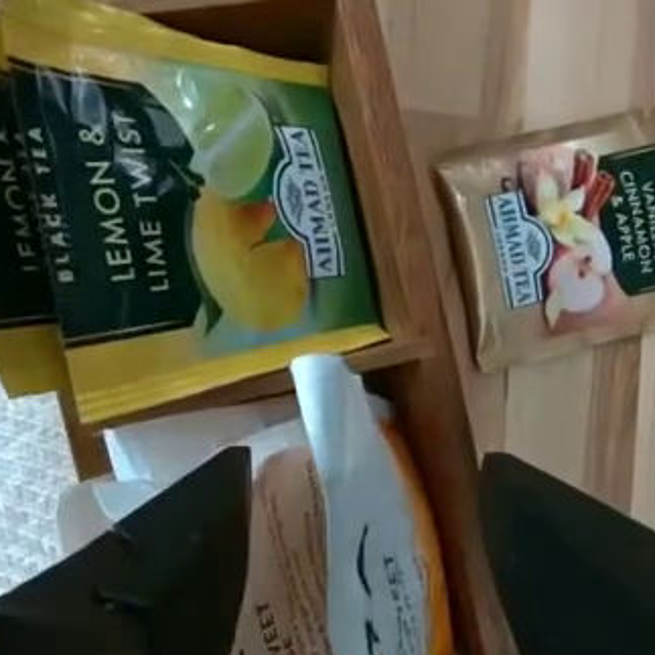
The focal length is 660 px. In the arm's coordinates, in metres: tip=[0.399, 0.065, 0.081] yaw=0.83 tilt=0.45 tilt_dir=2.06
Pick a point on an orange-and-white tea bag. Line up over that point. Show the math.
Orange-and-white tea bag: at (347, 548)
Spot straight below the gripper: (369, 480)
Error right in the picture ≈ -0.005 m
Error up in the picture ≈ -0.011 m
Picture right, in the arm's axes = (cos(yaw), sin(yaw)) = (cos(0.83), sin(0.83)) = (0.675, 0.738)
Picture up, in the arm's axes = (-sin(yaw), cos(yaw)) = (-0.738, 0.675)
Move = error right * picture right + error up * picture up = -0.005 * (0.675, 0.738) + (-0.011) * (-0.738, 0.675) = (0.005, -0.011) m
New position = tip + move = (0.399, 0.065) + (0.005, -0.011) = (0.404, 0.054) m
Distance to move = sqrt(0.005^2 + (-0.011)^2) = 0.012 m
Already lined up (within 0.02 m)? 0.012 < 0.02, so yes
